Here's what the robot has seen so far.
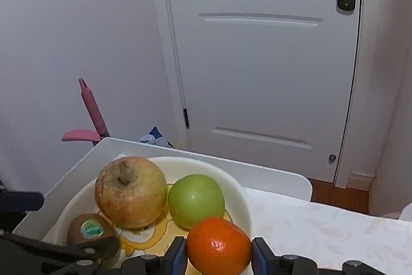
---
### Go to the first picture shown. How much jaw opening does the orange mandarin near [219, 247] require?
about 1.3 in

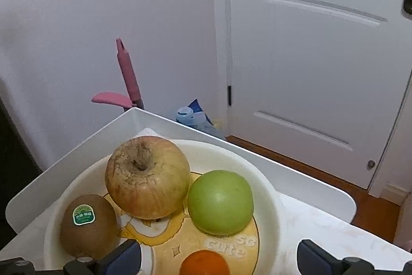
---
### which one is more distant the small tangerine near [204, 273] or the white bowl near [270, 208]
the white bowl

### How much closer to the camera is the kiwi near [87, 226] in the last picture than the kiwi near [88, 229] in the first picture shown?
1.5 in

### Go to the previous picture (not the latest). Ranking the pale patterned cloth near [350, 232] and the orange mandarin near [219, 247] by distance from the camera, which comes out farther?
the pale patterned cloth

